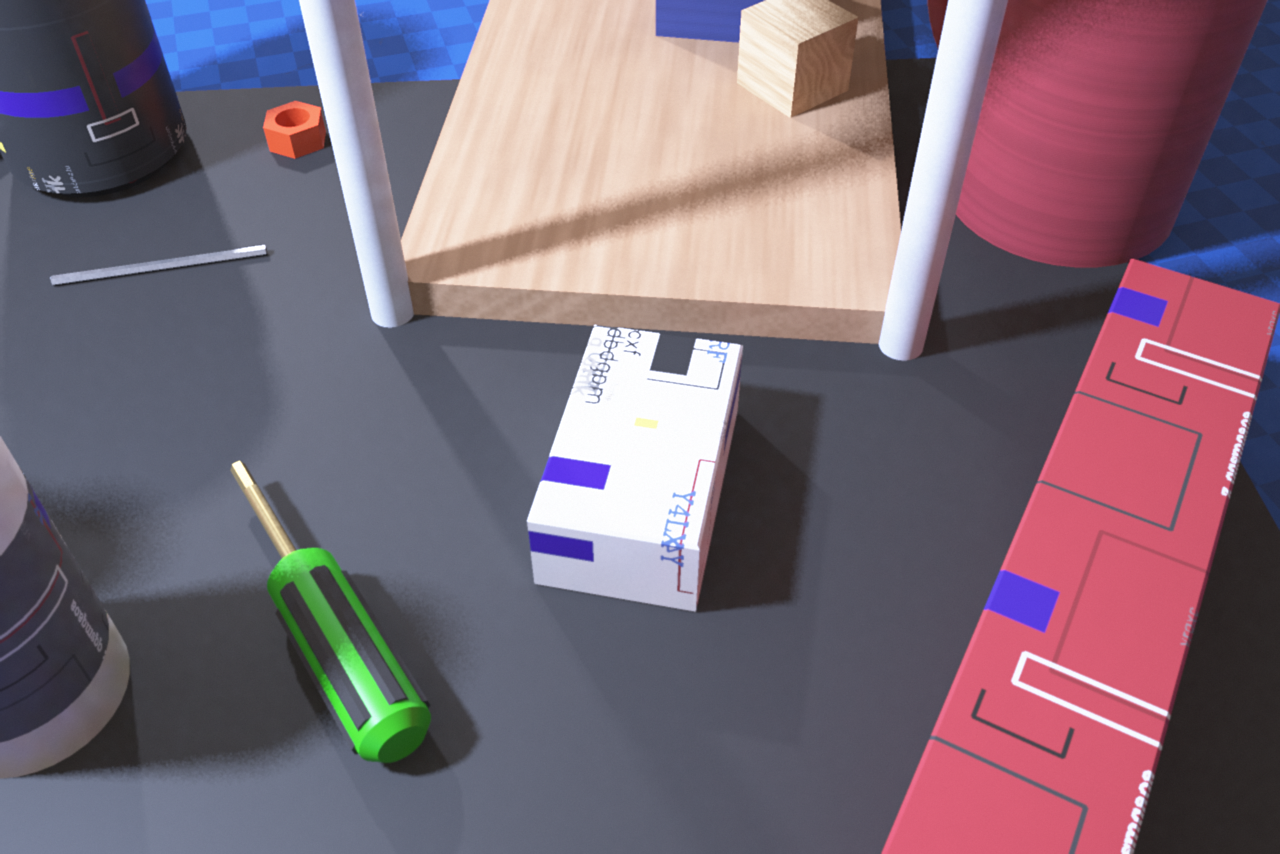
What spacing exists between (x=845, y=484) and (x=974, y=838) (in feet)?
0.42

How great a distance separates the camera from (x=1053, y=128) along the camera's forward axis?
35.1cm

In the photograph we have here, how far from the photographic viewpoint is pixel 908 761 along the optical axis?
0.27 m

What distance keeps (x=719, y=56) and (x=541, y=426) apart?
189 millimetres

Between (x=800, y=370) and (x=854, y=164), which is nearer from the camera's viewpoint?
(x=800, y=370)

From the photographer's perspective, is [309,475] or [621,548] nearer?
[621,548]

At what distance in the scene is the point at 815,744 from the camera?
0.879 ft

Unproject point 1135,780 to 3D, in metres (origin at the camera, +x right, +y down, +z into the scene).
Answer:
(0.090, 0.064, 0.213)

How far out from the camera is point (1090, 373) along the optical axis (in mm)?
283

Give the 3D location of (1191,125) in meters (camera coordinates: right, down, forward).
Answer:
(0.164, -0.090, 0.348)

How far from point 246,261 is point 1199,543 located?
11.57 inches

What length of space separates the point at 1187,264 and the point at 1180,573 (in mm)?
179

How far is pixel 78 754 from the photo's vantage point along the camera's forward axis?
266 mm

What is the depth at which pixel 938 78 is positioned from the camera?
0.29m

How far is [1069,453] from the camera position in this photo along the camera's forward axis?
266mm

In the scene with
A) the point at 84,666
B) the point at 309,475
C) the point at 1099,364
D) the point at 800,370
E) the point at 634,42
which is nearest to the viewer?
the point at 84,666

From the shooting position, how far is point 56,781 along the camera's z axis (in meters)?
0.26
